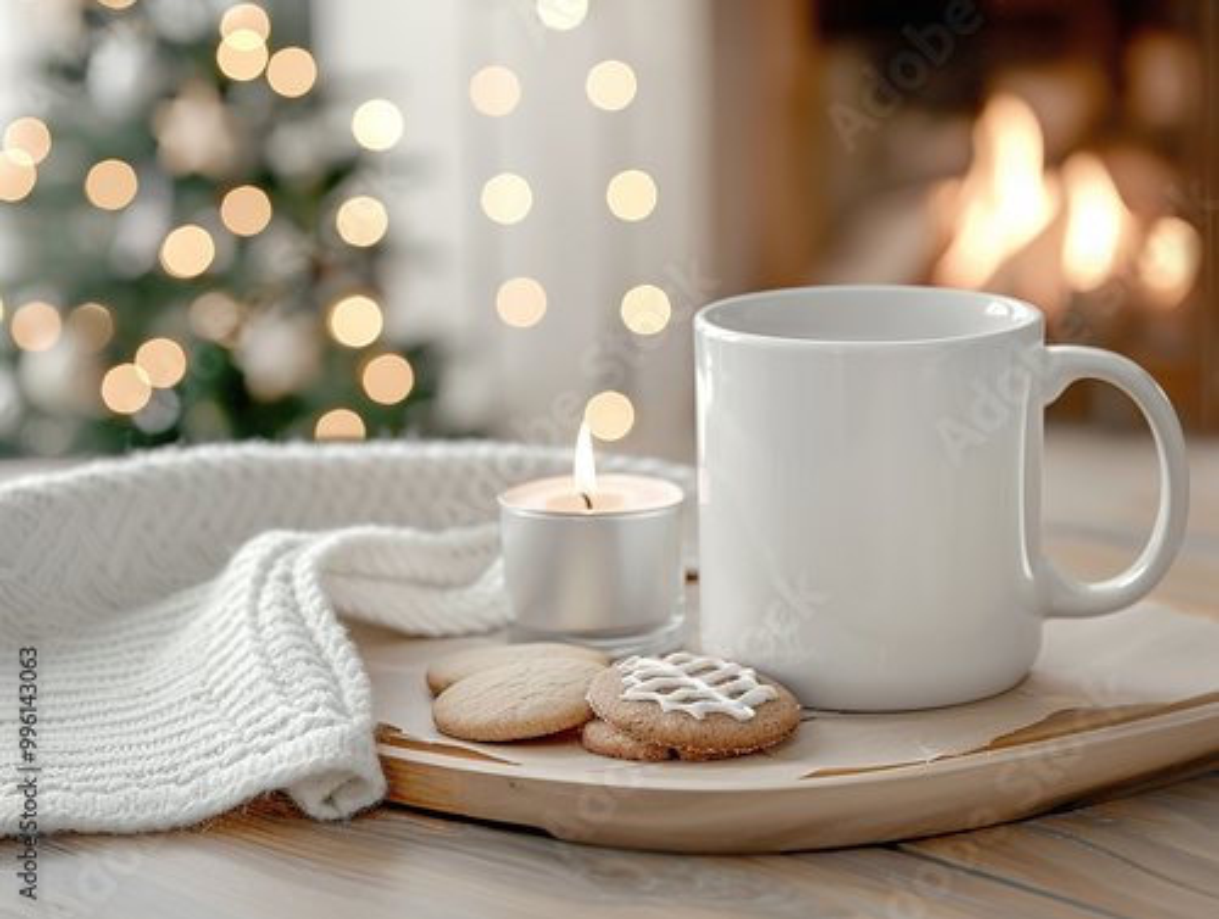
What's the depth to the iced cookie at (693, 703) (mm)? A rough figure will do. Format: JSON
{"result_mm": 511}

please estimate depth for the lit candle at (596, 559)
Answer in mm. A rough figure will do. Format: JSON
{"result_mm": 585}

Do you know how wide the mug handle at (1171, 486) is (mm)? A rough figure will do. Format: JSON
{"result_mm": 40}

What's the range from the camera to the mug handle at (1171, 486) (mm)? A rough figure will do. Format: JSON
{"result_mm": 551}

